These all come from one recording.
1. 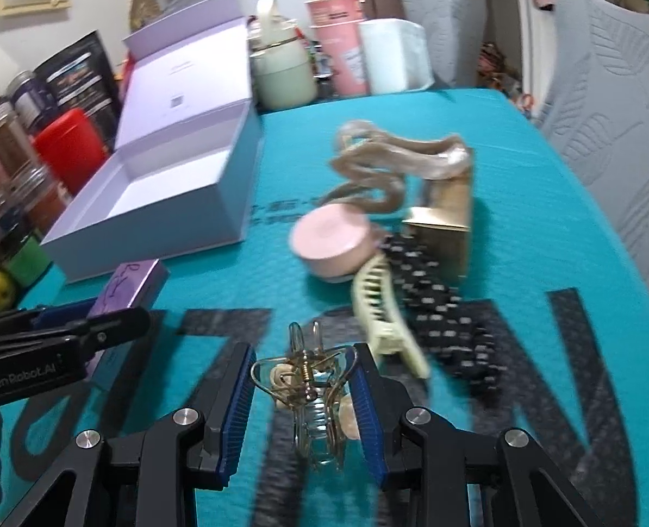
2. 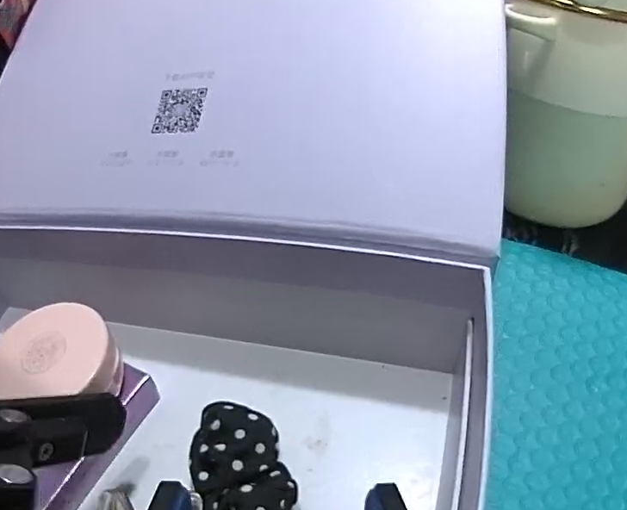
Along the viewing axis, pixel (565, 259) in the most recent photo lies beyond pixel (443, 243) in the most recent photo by 6.4 centimeters.
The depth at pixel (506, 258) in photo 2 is 21.8 centimeters.
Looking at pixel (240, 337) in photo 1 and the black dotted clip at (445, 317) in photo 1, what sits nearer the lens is the black dotted clip at (445, 317) in photo 1.
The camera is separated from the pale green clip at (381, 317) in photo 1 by 17.4 centimeters.
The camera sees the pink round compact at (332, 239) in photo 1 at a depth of 19.8 centimeters.
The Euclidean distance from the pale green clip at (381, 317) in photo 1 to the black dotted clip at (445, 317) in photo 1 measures 3.4 centimeters.
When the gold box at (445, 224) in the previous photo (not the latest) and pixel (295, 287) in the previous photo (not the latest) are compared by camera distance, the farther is pixel (295, 287) in the previous photo (not the latest).
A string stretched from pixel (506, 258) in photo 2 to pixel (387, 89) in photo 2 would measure 9.3 centimeters.
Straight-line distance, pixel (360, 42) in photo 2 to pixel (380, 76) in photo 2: 1.7 centimeters.
